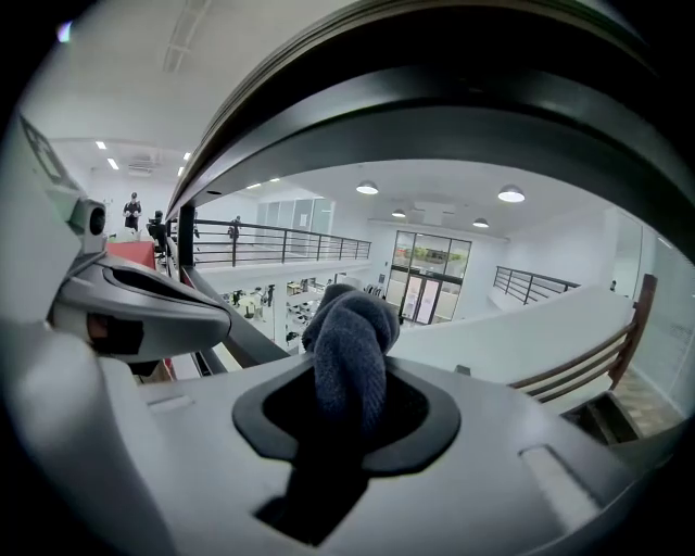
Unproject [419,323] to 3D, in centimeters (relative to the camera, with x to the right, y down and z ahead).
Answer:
(331.8, 236.6, 755.0)

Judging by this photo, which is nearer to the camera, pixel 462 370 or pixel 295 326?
pixel 462 370

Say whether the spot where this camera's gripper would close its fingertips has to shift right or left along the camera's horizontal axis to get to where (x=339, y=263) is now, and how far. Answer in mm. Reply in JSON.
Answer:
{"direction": "left", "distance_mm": 429}

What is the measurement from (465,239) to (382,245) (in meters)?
3.769

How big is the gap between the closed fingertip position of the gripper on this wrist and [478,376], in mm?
1882

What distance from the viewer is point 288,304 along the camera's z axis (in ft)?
14.709

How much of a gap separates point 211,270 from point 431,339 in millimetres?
3432

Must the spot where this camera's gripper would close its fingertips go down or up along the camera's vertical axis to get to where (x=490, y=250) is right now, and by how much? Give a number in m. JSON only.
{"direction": "up", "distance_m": 1.057}

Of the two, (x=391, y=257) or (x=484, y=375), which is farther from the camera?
(x=391, y=257)

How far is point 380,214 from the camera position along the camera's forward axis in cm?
732.1

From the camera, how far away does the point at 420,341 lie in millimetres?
1507

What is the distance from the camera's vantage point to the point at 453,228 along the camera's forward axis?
6184mm

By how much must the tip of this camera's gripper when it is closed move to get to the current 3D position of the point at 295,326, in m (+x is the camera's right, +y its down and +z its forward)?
(-1.758, 1.576, 4.812)

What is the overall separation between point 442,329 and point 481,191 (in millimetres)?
4888

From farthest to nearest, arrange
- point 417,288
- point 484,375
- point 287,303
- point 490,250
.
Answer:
point 417,288 → point 490,250 → point 287,303 → point 484,375

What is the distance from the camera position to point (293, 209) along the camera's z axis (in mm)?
6256

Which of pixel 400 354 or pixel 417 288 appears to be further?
pixel 417 288

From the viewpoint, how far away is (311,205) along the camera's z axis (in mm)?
5792

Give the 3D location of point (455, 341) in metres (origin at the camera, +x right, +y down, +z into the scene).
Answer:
(0.969, 0.625, 1.330)

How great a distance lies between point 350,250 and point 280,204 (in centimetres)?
371.2

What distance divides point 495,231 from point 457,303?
3.402m

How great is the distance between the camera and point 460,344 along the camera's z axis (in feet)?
4.274

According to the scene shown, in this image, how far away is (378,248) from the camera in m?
8.009

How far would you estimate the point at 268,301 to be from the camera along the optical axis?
6.376m

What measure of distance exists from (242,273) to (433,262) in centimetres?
717.1

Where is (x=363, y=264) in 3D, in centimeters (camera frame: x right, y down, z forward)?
(51.8, -47.2, 742.9)

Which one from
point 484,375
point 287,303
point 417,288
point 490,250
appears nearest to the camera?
point 484,375
